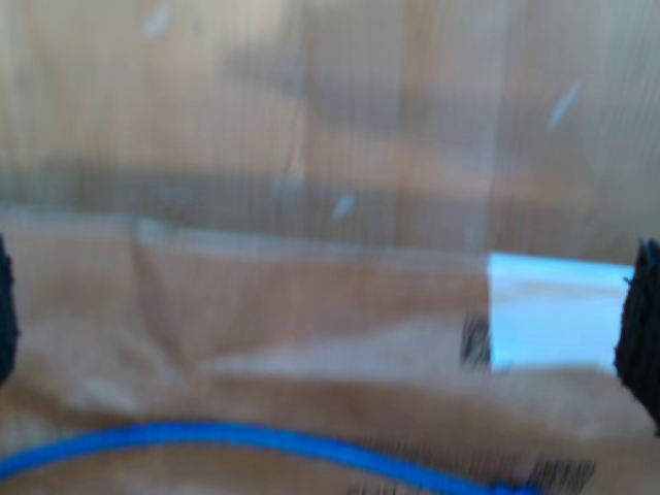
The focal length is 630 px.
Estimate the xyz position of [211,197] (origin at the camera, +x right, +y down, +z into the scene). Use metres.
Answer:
(-0.060, -0.023, 0.303)

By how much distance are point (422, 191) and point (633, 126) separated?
0.309 ft

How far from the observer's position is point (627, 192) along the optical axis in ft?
0.931

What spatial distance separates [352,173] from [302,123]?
32mm

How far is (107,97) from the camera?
0.952 ft

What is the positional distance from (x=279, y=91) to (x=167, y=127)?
0.056 meters

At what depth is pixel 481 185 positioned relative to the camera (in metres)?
0.289

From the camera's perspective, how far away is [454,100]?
0.908 feet

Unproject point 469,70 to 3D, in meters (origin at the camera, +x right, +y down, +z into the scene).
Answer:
(0.057, -0.075, 0.272)

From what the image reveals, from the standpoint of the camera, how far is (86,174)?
0.305 m

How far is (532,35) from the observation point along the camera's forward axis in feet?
0.868

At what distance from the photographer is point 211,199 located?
0.994 feet

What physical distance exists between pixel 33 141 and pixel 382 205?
168mm

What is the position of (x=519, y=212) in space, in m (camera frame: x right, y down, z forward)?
(0.084, -0.015, 0.291)

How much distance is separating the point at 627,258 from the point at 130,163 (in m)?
0.238

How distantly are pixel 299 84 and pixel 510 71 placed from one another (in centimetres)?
9.2

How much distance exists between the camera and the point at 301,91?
0.281 m

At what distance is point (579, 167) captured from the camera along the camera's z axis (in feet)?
0.925
